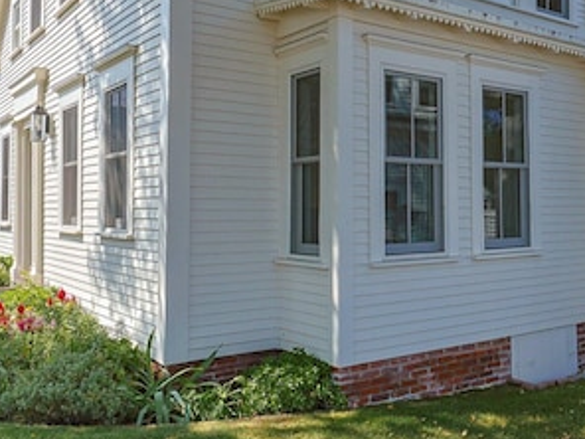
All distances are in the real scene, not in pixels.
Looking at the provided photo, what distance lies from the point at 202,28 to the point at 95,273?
3.44 m

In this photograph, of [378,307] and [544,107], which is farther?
[544,107]

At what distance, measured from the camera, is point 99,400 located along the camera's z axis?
6.18m

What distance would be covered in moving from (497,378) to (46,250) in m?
6.90

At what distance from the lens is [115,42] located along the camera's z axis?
8045mm

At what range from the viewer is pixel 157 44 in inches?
269

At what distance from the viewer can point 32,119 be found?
11136mm

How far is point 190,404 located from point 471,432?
2.37 metres

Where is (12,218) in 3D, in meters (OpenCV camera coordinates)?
(-4.77, -0.09, 13.03)

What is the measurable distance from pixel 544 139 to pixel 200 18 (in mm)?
4086

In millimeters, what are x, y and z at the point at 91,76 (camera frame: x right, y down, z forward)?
(-2430, -1803, 8877)

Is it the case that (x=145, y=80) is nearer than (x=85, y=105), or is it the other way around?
(x=145, y=80)

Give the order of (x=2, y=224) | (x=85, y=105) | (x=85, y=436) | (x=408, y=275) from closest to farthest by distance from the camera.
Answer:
1. (x=85, y=436)
2. (x=408, y=275)
3. (x=85, y=105)
4. (x=2, y=224)

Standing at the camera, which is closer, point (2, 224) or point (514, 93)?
point (514, 93)

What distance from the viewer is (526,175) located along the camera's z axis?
7559mm

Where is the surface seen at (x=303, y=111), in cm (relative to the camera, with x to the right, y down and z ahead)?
(12, -107, 676)

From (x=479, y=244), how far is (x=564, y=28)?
386cm

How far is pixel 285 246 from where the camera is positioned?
6.94 metres

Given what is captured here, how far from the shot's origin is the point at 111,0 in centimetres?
821

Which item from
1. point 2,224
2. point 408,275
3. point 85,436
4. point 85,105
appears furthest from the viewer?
point 2,224

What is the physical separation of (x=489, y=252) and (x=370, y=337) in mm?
1722

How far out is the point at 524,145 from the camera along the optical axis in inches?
296

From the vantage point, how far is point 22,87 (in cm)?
1237
